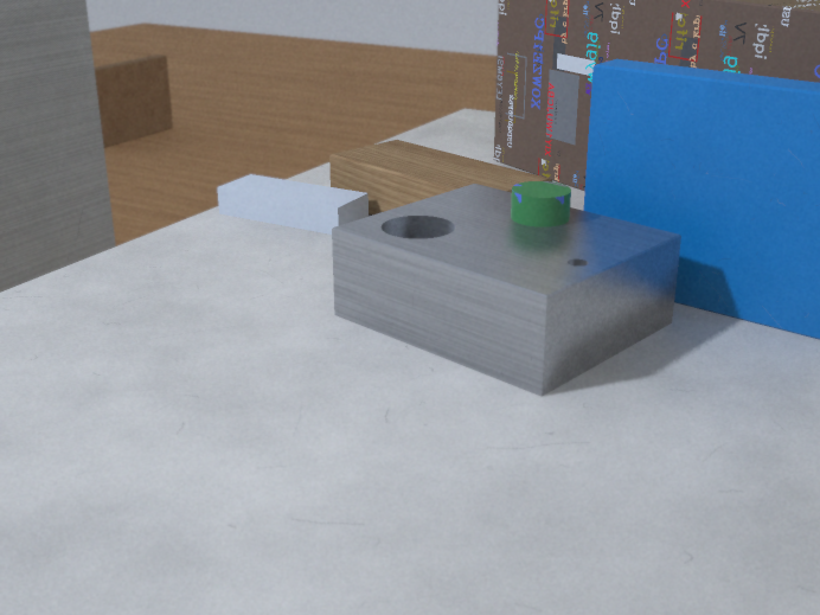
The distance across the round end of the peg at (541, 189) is 0.020 meters.
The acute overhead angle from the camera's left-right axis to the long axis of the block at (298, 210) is 29 degrees.
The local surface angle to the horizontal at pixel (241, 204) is 90 degrees.
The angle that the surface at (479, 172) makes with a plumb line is 90 degrees.
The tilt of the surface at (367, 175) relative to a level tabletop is 90 degrees.
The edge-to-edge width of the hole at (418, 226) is 0.025 meters.
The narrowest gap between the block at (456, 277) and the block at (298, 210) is 0.061 meters.
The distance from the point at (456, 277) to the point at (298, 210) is 0.147 meters.
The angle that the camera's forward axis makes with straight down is 67 degrees.
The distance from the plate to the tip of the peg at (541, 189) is 0.010 meters.
